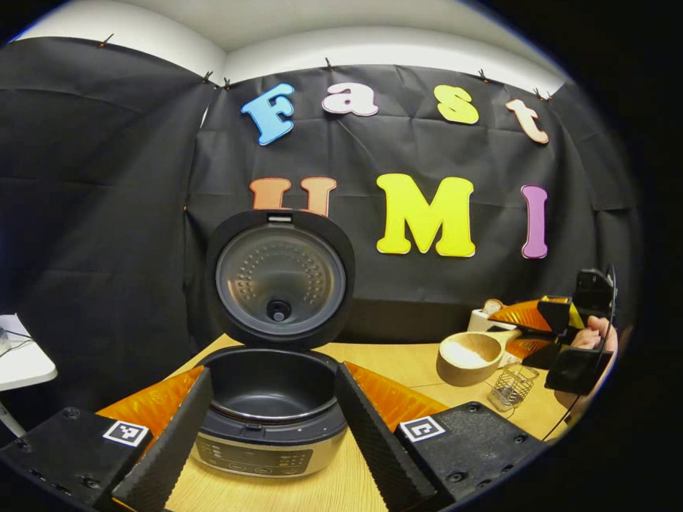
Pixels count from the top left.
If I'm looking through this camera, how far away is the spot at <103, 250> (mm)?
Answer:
510 mm
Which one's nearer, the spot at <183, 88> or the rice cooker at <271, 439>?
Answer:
the rice cooker at <271, 439>
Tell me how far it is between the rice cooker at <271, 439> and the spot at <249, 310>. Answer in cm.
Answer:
23.0 cm
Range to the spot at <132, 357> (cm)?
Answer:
57.3 cm
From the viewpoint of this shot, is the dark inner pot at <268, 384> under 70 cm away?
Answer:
yes
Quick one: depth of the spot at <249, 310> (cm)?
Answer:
34.9 cm
